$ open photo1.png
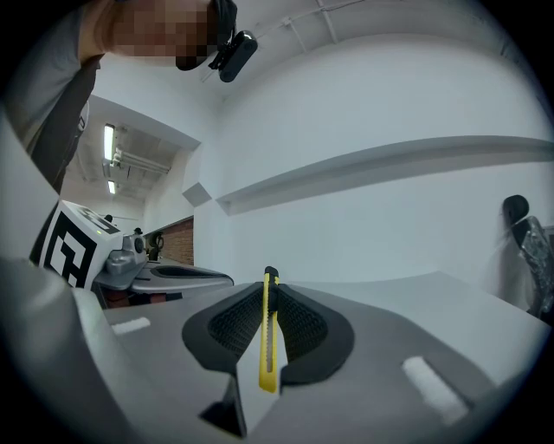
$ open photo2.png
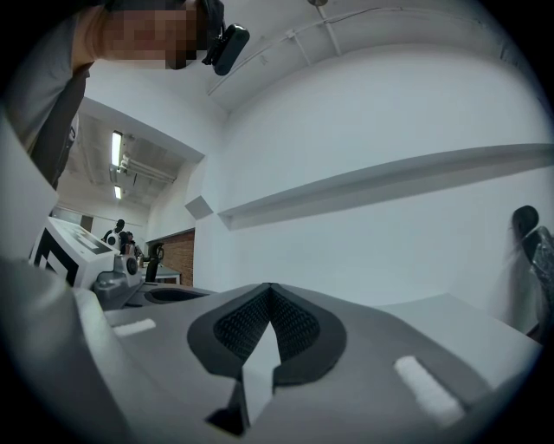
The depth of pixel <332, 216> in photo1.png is 780mm.
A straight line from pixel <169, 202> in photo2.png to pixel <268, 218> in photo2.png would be 2613mm long.
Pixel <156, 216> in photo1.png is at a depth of 2456mm.
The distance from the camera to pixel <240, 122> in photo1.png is 1135mm.
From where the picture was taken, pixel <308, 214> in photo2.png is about 852mm away.
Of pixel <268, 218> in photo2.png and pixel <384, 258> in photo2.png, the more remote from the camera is pixel <268, 218> in photo2.png.
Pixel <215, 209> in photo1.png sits 1172mm from the camera.
